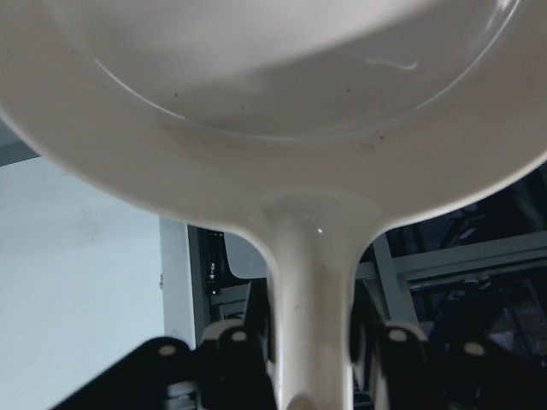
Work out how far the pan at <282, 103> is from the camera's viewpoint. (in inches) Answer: 7.2 inches
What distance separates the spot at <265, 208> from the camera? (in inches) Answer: 6.0 inches
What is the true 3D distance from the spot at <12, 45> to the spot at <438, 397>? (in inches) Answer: 6.3 inches
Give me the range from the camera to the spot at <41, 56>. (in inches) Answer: 5.7 inches
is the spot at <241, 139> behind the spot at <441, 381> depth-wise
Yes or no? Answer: Yes
